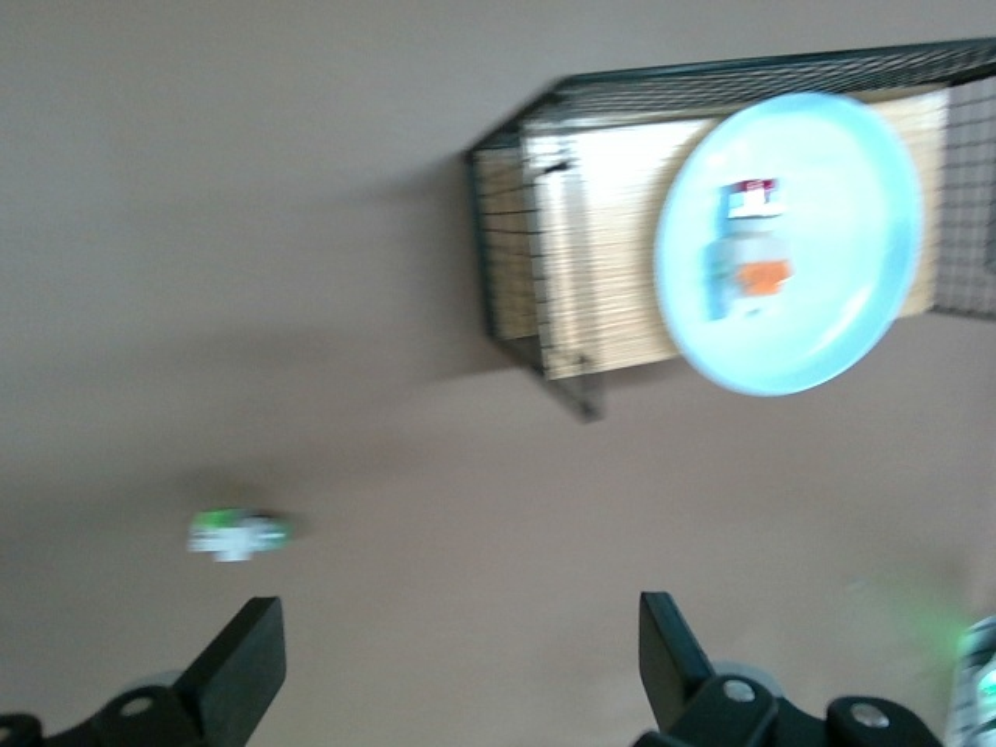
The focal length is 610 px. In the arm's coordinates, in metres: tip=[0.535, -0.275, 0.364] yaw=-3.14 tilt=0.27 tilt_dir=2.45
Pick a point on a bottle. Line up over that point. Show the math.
Bottle: at (752, 251)
Where the gripper would land: (398, 345)
Gap right in the picture ≈ 0.202 m
Gap up in the picture ≈ 0.082 m
Picture right, in the arm's axes = (cos(yaw), sin(yaw)) = (cos(-3.14), sin(-3.14)) = (-1.000, -0.002)
Picture up, in the arm's axes = (-sin(yaw), cos(yaw)) = (0.002, -1.000)
Move = gap right · picture right + gap up · picture up = 0.202 · (-1.000, -0.002) + 0.082 · (0.002, -1.000) = (-0.202, -0.082) m
Goal = tip + move = (0.535, -0.275) + (-0.202, -0.082) = (0.333, -0.357) m
Length of the move = √((-0.202)² + (-0.082)²) = 0.218 m
Lined up before moving (within 0.02 m)? 0.218 ≥ 0.02, so no
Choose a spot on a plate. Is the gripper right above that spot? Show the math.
Plate: at (841, 304)
Where the gripper would land: (398, 345)
Gap right in the picture ≈ 0.290 m
Gap up in the picture ≈ 0.043 m
Picture right, in the arm's axes = (cos(yaw), sin(yaw)) = (cos(-3.14), sin(-3.14)) = (-1.000, -0.002)
Picture up, in the arm's axes = (-sin(yaw), cos(yaw)) = (0.002, -1.000)
Move = gap right · picture right + gap up · picture up = 0.290 · (-1.000, -0.002) + 0.043 · (0.002, -1.000) = (-0.290, -0.044) m
Goal = tip + move = (0.535, -0.275) + (-0.290, -0.044) = (0.245, -0.319) m
Length of the move = √((-0.290)² + (-0.044)²) = 0.293 m
Lined up (within 0.02 m)? 0.293 ≥ 0.02, so no
